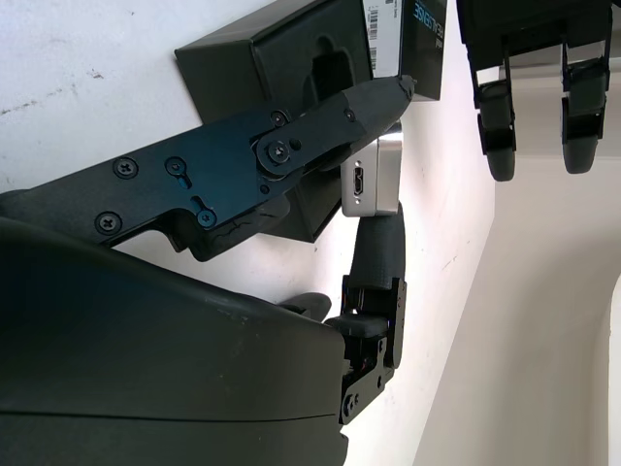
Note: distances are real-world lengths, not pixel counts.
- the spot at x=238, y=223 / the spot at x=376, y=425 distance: 16.4 inches.
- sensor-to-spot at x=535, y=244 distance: 39.4 inches.
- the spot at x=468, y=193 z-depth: 25.6 inches.
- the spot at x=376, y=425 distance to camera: 16.9 inches.
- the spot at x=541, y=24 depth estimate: 8.9 inches.
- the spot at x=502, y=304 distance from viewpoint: 36.3 inches.
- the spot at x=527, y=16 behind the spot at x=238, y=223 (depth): 5.5 inches.
